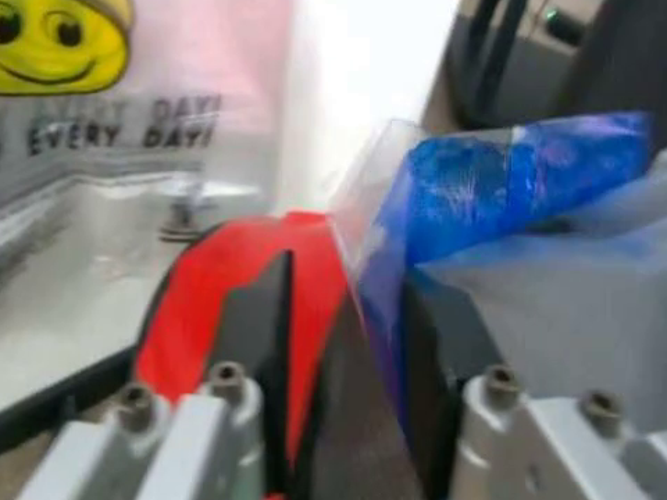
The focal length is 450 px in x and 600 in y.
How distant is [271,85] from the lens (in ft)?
1.16

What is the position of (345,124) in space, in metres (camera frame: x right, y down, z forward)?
(0.014, -0.117, 0.577)

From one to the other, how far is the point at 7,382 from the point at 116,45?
301 millimetres

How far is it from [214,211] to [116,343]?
20.8 cm

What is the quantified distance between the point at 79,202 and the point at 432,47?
1.526 ft

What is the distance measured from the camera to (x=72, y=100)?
0.999 ft

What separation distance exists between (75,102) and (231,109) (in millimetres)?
110

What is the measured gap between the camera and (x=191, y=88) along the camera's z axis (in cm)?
33.2

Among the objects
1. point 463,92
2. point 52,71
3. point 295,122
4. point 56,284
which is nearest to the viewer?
point 52,71

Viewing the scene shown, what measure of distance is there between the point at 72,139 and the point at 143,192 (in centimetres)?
6.0

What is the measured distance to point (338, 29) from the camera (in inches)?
19.18

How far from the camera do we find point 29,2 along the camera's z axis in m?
0.27

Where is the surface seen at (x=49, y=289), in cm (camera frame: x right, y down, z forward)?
(-23.3, 2.4, 35.3)

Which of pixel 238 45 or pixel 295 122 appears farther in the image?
pixel 295 122

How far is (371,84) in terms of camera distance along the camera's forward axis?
573 mm

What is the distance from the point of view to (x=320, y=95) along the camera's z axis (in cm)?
52.0

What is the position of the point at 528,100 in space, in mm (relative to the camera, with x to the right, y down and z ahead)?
(481, -275, 1169)

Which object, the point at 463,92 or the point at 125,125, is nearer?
the point at 125,125

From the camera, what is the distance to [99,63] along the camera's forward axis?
298mm

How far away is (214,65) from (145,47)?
49 millimetres

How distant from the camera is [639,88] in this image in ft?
1.90

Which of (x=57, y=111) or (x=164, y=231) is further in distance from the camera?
(x=164, y=231)

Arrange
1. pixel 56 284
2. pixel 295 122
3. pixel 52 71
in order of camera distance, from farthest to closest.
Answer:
1. pixel 295 122
2. pixel 56 284
3. pixel 52 71
